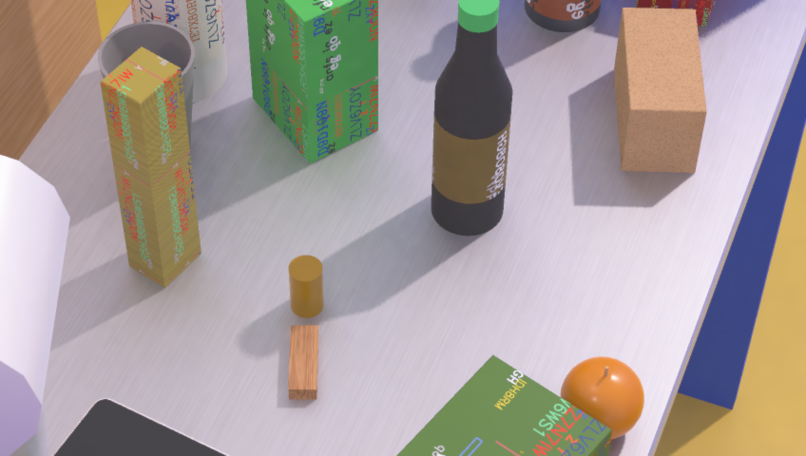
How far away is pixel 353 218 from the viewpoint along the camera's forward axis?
154.7 centimetres

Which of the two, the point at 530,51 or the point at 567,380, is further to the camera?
the point at 530,51

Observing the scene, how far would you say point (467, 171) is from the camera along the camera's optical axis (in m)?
1.477

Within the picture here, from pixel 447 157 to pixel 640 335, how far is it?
20.6 centimetres

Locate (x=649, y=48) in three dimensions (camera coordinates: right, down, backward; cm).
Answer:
(20.6, -15.0, -157.3)

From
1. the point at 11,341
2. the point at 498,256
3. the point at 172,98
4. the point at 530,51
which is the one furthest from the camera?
the point at 530,51

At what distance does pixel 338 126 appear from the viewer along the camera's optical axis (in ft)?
5.168

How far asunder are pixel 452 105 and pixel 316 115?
0.159 metres

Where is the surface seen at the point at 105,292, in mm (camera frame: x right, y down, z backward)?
(-236, 51, -1495)

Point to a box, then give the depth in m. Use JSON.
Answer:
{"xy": [152, 164], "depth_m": 1.391}

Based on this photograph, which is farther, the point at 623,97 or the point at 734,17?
the point at 734,17

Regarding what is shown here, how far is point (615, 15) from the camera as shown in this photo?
170.8 centimetres

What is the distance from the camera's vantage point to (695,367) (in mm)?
2309

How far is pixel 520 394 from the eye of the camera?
1.349 metres

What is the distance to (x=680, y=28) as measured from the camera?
1.589 metres

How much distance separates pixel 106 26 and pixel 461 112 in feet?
4.738

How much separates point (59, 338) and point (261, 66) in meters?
0.291

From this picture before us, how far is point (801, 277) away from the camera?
8.141 ft

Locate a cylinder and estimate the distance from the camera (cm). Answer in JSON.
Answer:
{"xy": [306, 286], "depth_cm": 145.0}
